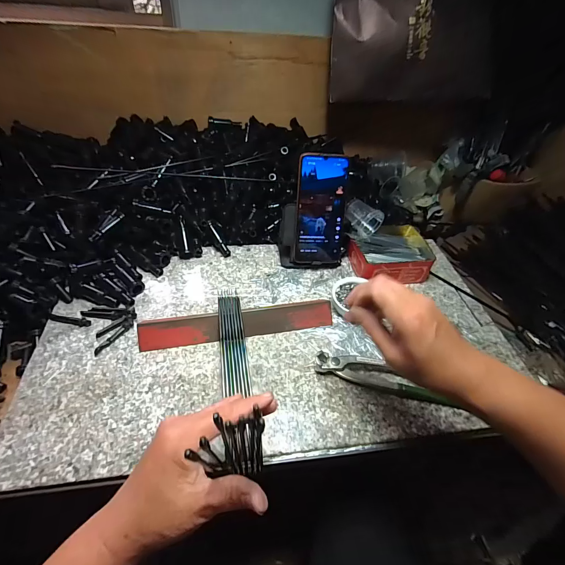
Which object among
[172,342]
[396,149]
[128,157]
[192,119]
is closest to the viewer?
[172,342]

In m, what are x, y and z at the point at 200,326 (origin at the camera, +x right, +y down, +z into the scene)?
(-0.111, 0.060, 0.437)

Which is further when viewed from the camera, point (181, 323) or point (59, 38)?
point (59, 38)

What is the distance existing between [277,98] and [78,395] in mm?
616

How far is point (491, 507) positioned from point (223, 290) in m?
0.750

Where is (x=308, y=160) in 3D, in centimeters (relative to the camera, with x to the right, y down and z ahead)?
(3.9, -18.1, 48.2)

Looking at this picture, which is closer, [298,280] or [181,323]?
[181,323]

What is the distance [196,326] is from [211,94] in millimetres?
474

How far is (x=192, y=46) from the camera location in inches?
23.12

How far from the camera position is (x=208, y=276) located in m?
0.529

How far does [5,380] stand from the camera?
40.9 centimetres

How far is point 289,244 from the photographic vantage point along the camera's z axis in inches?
20.90

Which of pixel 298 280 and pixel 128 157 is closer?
pixel 298 280

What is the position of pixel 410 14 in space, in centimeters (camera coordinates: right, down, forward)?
(21.0, -43.8, 52.8)

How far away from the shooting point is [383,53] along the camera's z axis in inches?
21.75

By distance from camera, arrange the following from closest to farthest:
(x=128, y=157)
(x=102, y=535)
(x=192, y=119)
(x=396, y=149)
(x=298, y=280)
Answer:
1. (x=102, y=535)
2. (x=298, y=280)
3. (x=128, y=157)
4. (x=192, y=119)
5. (x=396, y=149)

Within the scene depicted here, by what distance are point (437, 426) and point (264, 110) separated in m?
0.633

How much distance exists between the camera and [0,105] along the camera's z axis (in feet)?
2.036

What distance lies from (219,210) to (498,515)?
0.860 metres

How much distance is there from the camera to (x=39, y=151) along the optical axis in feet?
2.021

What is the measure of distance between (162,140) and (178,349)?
1.333 feet

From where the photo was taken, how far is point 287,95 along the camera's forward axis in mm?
653

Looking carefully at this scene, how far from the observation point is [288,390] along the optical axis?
39.6 cm
